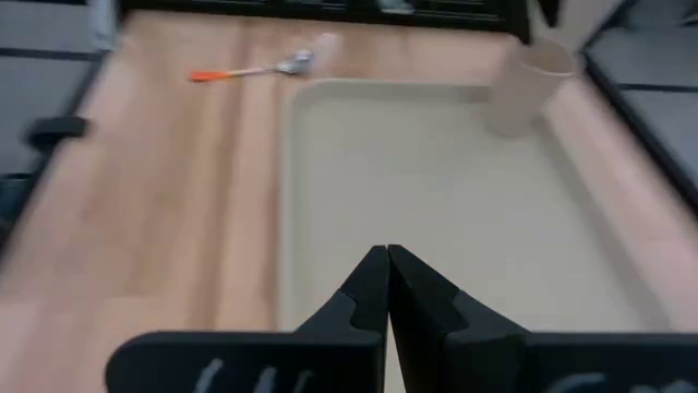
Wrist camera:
From the gripper's fingertips, what is the position of the cup, in inches? Axes: x right, y up, z backward.
8.3, 6.8, -11.7

